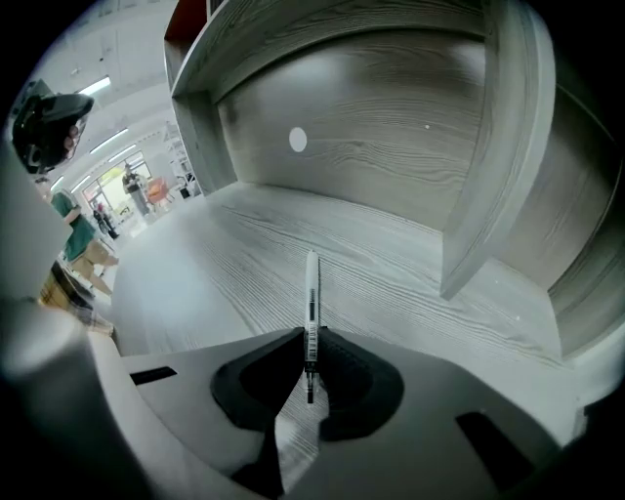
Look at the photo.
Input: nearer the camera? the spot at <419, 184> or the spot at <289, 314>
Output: the spot at <289, 314>
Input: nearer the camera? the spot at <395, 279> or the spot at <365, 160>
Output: the spot at <395, 279>
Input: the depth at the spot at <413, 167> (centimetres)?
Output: It's 16.9 cm away.
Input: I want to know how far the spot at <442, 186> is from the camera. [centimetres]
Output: Maybe 15.6 cm.
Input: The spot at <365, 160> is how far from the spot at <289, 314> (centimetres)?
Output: Close to 24.4 cm.
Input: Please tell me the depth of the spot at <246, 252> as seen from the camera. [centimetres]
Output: It's about 19.4 cm away.
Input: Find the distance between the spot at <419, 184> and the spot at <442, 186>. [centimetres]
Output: It comes to 3.4 cm.
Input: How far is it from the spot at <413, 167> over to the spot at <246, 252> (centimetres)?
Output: The distance is about 26.6 cm.
